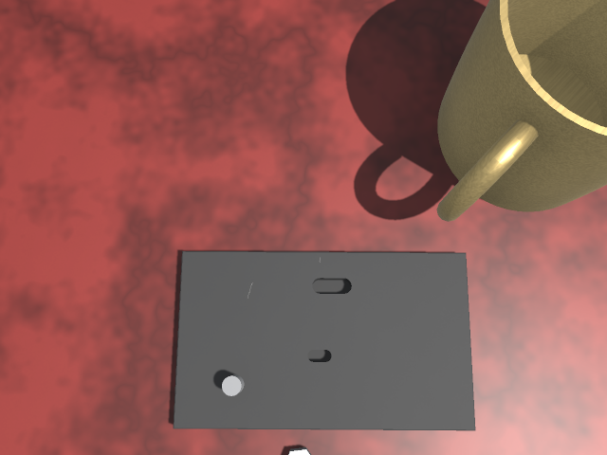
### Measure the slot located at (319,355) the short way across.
0.6 centimeters

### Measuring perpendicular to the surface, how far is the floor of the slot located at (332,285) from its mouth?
0.8 centimeters

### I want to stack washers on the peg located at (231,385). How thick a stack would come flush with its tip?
1.2 centimeters

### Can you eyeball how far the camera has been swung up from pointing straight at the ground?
12 degrees

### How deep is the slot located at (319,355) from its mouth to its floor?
0.7 centimeters

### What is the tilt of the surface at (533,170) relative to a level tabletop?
89 degrees

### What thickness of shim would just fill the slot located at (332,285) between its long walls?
0.8 centimeters

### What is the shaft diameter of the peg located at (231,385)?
0.9 centimeters

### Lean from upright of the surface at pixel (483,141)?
1 degree

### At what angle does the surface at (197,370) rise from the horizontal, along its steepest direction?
0 degrees

